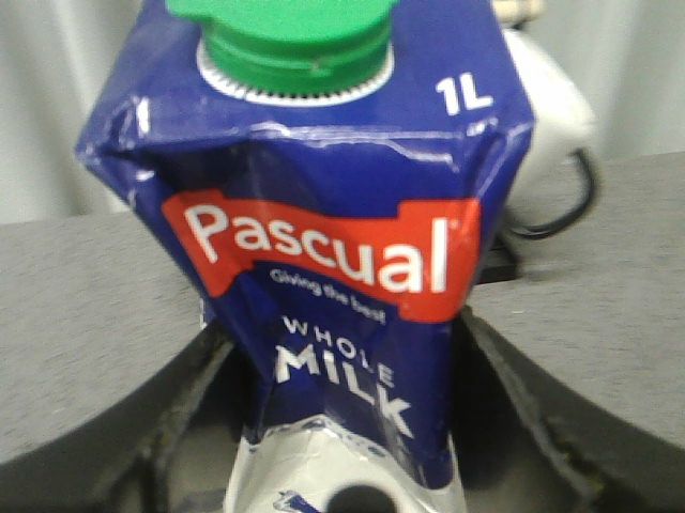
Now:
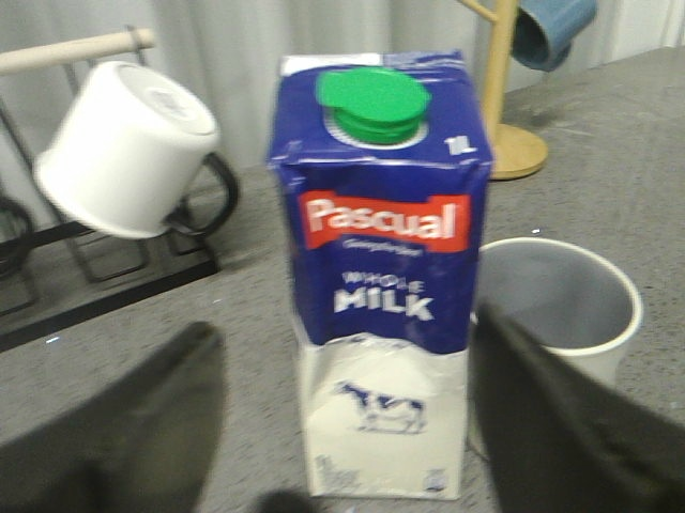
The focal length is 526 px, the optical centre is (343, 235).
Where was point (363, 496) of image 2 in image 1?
out of view
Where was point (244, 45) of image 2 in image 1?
[568, 44]
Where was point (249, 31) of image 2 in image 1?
[579, 29]
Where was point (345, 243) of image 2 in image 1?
moved
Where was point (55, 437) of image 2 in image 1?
on the gripper
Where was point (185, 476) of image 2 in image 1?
on the gripper
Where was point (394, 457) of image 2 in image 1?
out of view
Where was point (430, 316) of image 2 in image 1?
moved
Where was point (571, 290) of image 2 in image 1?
out of view
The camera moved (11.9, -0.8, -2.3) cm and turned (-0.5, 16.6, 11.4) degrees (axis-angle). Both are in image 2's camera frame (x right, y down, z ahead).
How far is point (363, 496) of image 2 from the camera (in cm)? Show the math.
Same point in image 1: out of view, so can't triangulate
Estimated depth ~ 26.5 cm
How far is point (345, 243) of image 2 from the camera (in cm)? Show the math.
Same point in image 1: it moved, so can't triangulate
Estimated depth ~ 17.7 cm
